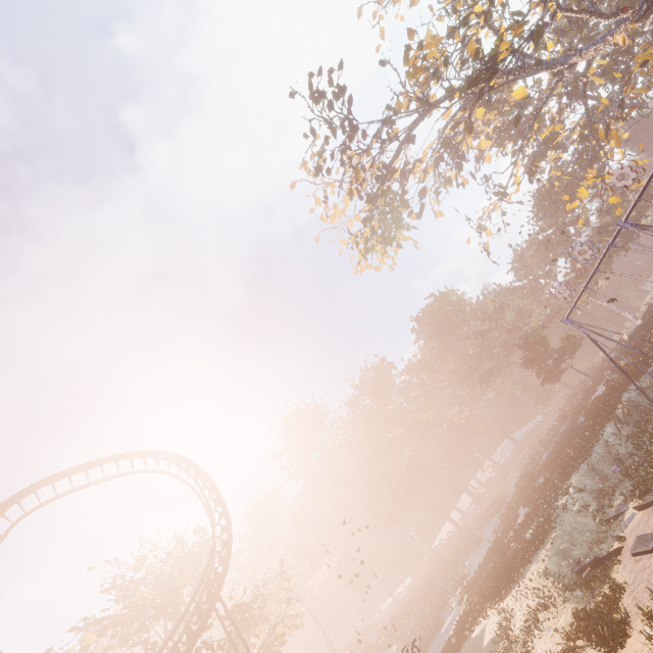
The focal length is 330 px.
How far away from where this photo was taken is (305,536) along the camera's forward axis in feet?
195

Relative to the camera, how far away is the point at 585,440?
2306 centimetres

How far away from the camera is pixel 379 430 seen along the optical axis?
61.9 m

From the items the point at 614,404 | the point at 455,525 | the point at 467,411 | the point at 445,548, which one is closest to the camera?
the point at 614,404

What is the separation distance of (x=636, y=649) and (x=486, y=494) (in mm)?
76380

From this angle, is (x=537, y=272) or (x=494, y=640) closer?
(x=494, y=640)

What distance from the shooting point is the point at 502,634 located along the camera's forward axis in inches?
607

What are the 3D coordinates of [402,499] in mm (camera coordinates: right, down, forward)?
(12892, 29331, 55375)

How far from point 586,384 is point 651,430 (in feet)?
127

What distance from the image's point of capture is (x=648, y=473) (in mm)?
14461

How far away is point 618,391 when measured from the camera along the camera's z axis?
79.6 feet

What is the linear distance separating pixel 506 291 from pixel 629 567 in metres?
49.2

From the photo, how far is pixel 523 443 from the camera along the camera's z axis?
227 feet

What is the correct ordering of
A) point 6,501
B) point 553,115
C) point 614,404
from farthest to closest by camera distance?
point 553,115 > point 614,404 > point 6,501

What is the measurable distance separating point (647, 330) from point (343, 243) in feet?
94.3

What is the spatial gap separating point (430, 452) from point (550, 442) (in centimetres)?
2215

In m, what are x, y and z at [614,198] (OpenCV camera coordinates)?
(21.16, -9.40, 23.97)

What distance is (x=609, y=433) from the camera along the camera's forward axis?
18781mm

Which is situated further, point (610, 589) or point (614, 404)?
point (614, 404)

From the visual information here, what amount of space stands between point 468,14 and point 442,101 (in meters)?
8.22

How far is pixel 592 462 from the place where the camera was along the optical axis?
20.3 m

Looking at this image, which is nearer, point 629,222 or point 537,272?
point 629,222

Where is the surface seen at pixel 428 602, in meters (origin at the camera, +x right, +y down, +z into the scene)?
(12.59, 34.24, 40.50)
